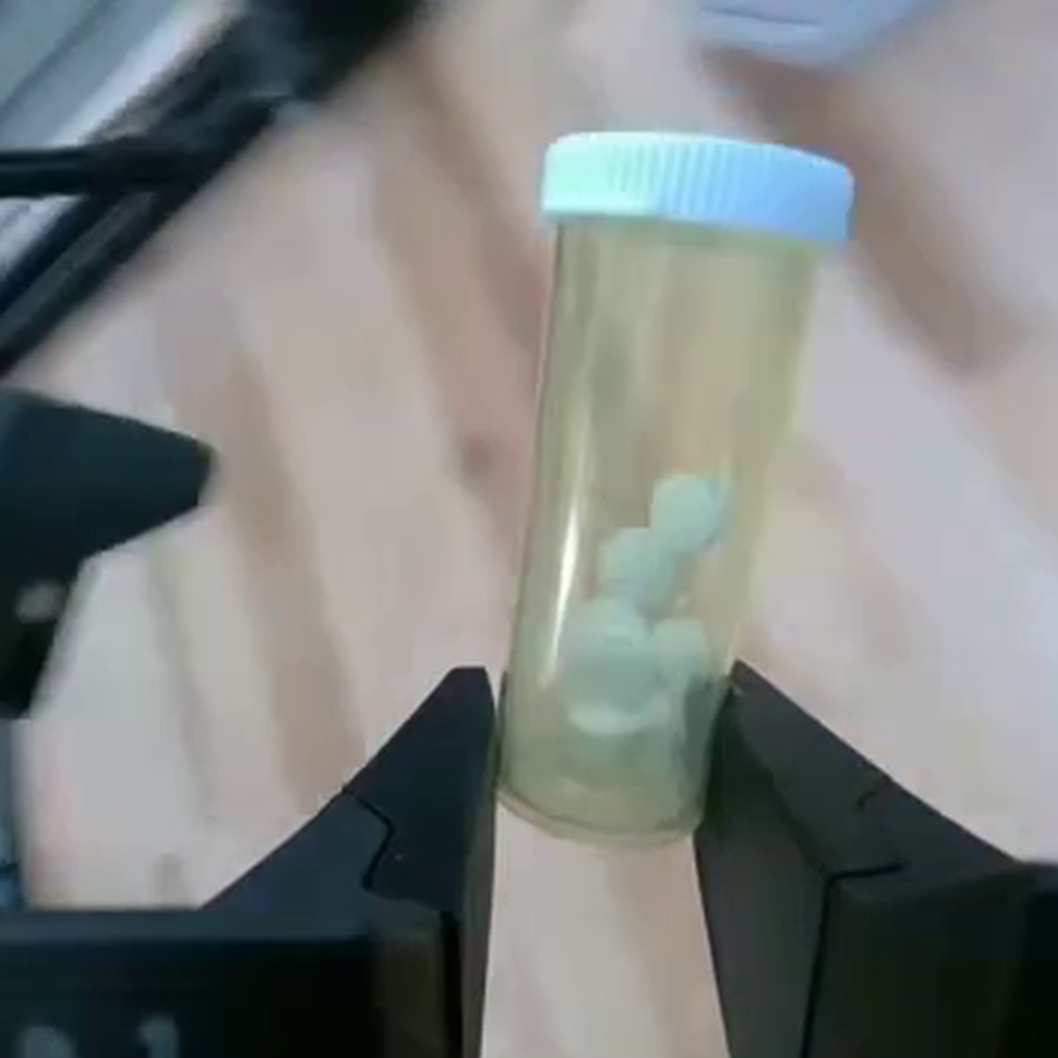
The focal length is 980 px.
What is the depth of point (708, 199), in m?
0.079
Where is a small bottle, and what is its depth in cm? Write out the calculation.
Position in the image: (696, 220)
Edges: (644, 840), (701, 138)
Apparent size = √((701 − 644)² + (840 − 138)²) = 704 px
True size ≈ 6.2 cm
Distance = focal length × true size ÷ apparent size = 980 × 6.2 ÷ 704 = 8.6 cm
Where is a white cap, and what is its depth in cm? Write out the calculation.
Position in the image: (618, 175)
Edges: (547, 169), (852, 198)
Apparent size = √((852 − 547)² + (198 − 169)²) = 306 px
True size ≈ 2.6 cm
Distance = focal length × true size ÷ apparent size = 980 × 2.6 ÷ 306 = 8.3 cm
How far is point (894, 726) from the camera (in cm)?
30.9
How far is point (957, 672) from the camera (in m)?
0.303
